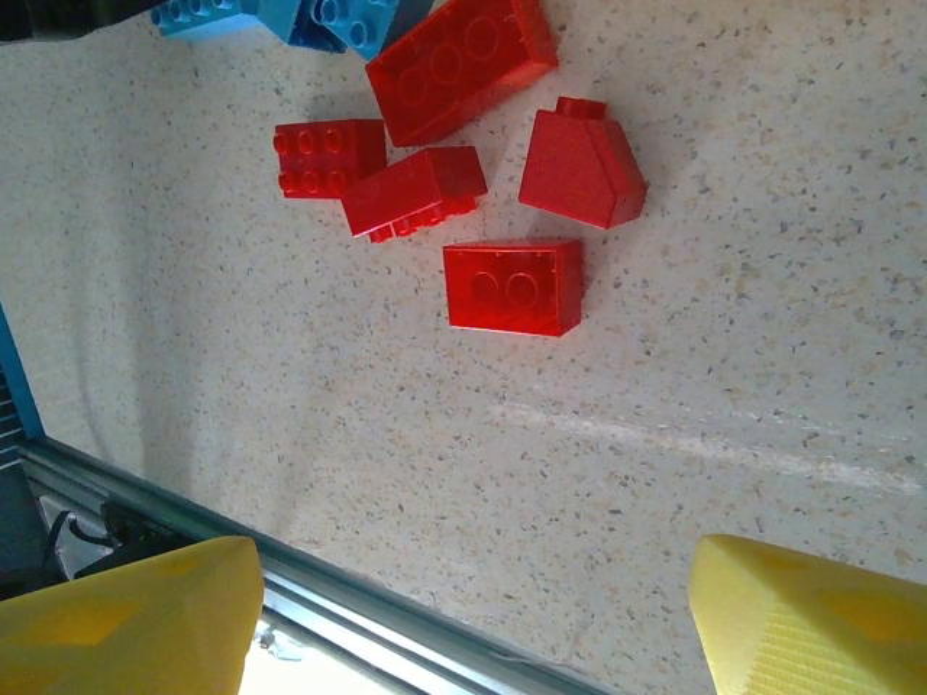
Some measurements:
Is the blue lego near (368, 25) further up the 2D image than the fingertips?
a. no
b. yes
b
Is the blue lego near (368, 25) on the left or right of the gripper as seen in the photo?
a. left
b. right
a
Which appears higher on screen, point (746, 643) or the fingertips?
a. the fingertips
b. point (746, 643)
a
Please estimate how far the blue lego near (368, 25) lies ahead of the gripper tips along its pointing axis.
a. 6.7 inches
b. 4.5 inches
a
